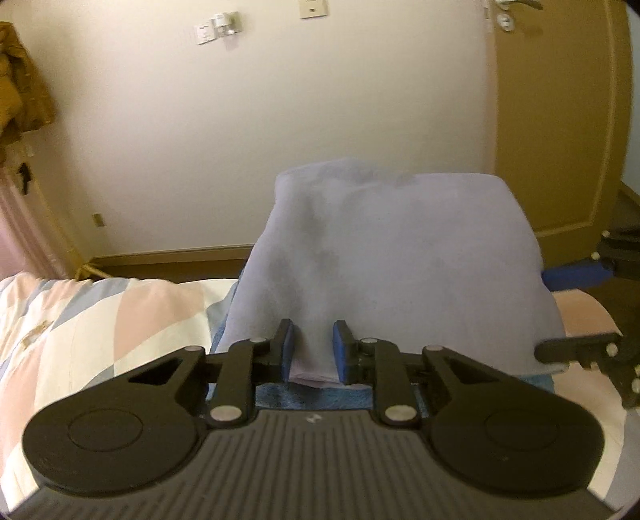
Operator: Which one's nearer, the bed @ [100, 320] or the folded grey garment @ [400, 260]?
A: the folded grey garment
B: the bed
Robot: A
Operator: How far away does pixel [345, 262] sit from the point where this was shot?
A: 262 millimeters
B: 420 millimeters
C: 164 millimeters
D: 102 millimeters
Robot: C
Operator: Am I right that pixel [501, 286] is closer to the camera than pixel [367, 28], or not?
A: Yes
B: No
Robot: A
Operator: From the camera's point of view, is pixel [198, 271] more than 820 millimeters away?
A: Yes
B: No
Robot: A
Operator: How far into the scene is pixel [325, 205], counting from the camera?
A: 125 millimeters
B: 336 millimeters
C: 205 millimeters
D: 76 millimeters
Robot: C
